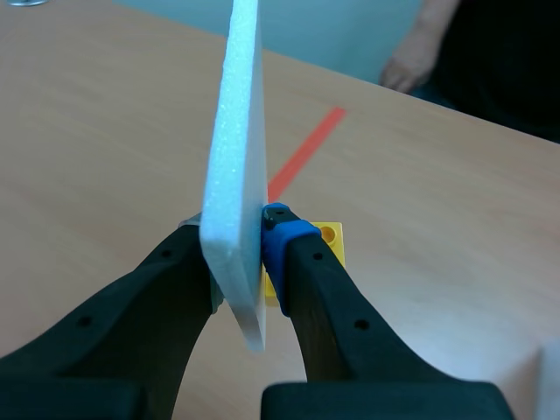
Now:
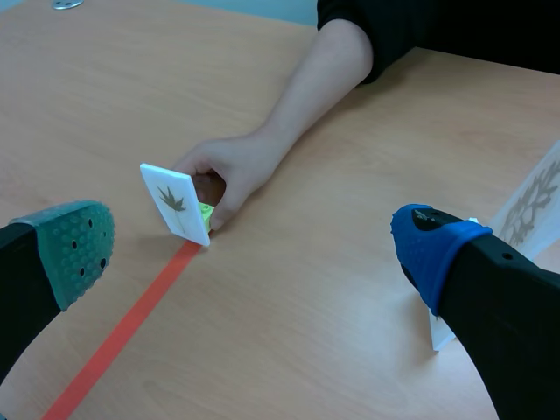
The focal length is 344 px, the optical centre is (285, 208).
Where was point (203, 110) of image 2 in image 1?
[173, 153]
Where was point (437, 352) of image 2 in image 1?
out of view
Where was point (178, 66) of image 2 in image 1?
[147, 93]
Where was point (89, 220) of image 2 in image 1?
on the gripper
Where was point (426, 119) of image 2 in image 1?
[445, 195]
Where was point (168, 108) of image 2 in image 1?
[127, 145]
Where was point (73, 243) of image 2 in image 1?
on the gripper
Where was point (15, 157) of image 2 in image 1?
out of view
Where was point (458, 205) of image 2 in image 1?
[494, 317]
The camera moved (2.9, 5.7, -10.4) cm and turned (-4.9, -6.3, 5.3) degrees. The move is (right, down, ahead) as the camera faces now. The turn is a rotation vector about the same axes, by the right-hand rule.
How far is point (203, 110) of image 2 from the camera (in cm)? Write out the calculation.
Match in image 1: (173, 153)
Lens distortion: small
Corrected for the turn = (173, 153) rotated by (4.9, 6.3, -5.3) degrees = (206, 133)
Disparity in y = 133 - 110 = 23 px
Pixels from centre = 133 - 208 = -75 px
Depth = (focal length × move down - pixels from centre × move ahead) / disparity = (344 × 5.7 - (-75) × (-10.4)) / 23 = (1960.8 - 780) / 23 = 1180.8 / 23 = 51.3 cm
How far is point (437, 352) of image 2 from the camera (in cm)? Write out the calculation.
Match in image 1: out of view, so can't triangulate
Estimated depth ≈ 30.3 cm
